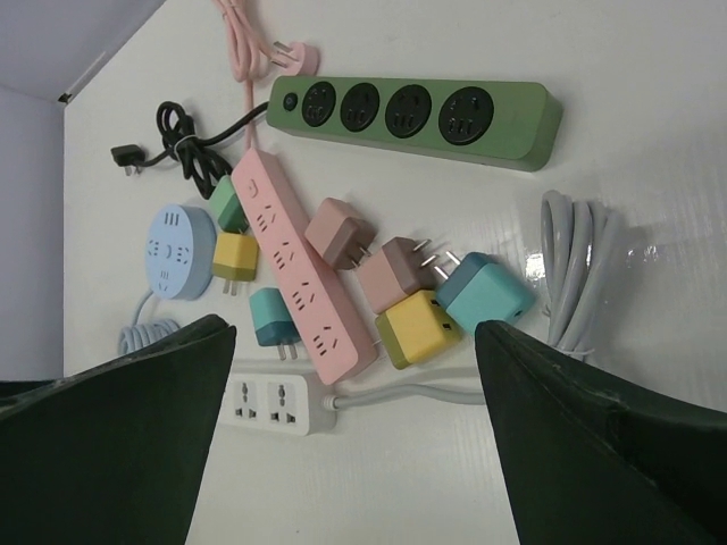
<question>Was the camera aimed too far right to have the teal plug @ [481, 292] centred?</question>
<answer>no</answer>
<question>If something were placed exactly halfway between the yellow plug @ [415, 328] and the round blue socket hub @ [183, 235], would it appear to the left of the yellow plug @ [415, 328]?</question>
<answer>yes</answer>
<question>In a Ken Burns effect going from the round blue socket hub to the teal plug @ [481, 292], does the view drift left or right?</question>
<answer>right</answer>
<question>With the camera looking straight north, which compass direction, west or east, leads from the yellow plug @ [415, 328] toward the white power strip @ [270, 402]?</question>
<answer>west</answer>
<question>If they were exactly equal in size, which would fill less of the frame: the teal plug @ [481, 292] or the round blue socket hub?</question>
<answer>the round blue socket hub</answer>
<question>If you set aside whichever of the round blue socket hub and the teal plug @ [481, 292] is farther from the camera, is the round blue socket hub what remains?</question>
<answer>no</answer>
